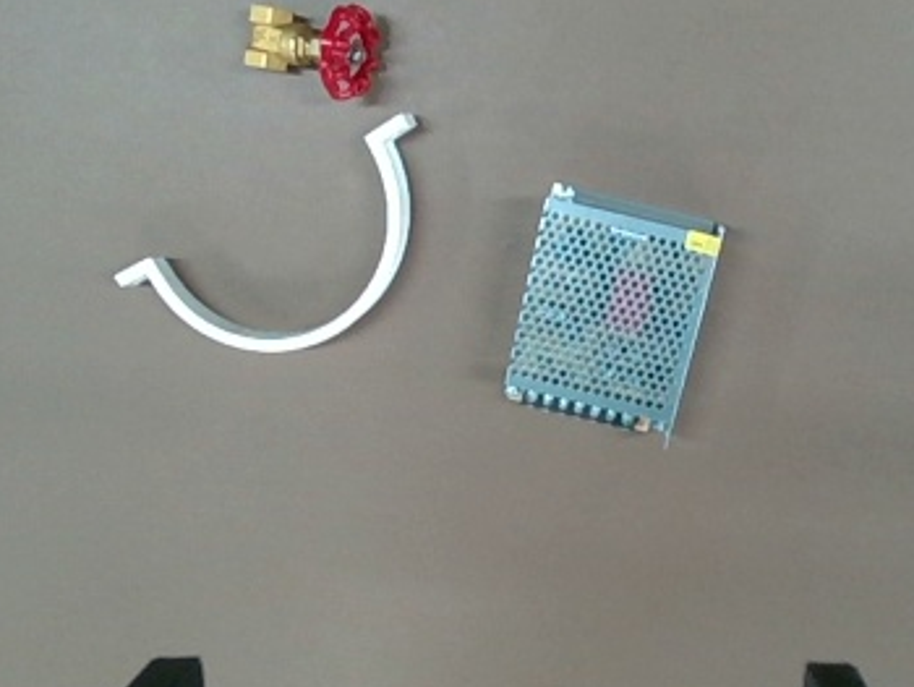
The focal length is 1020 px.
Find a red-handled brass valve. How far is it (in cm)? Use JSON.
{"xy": [288, 43], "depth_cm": 55.9}
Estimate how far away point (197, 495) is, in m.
0.637
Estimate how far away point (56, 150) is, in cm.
60.2
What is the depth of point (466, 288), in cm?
60.4
